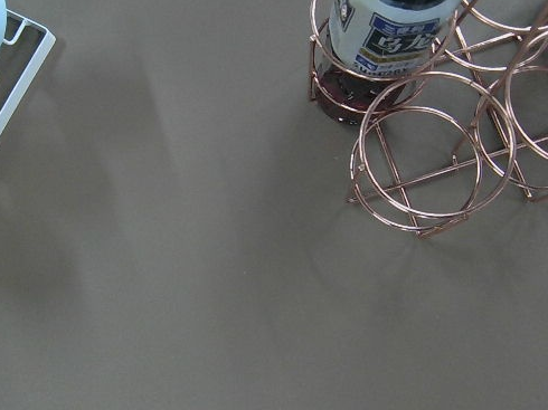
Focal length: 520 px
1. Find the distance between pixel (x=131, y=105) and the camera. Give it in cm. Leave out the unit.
44.4
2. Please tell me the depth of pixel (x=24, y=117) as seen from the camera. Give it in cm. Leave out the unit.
44.8
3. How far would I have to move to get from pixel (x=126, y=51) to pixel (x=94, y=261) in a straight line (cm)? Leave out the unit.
18.5
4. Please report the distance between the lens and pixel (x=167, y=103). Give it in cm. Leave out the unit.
44.3
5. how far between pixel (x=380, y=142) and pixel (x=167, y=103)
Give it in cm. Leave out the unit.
18.1
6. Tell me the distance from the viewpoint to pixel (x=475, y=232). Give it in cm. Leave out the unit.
40.9
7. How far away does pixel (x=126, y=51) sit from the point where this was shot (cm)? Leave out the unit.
45.3
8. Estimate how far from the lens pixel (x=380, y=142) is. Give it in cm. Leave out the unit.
42.4
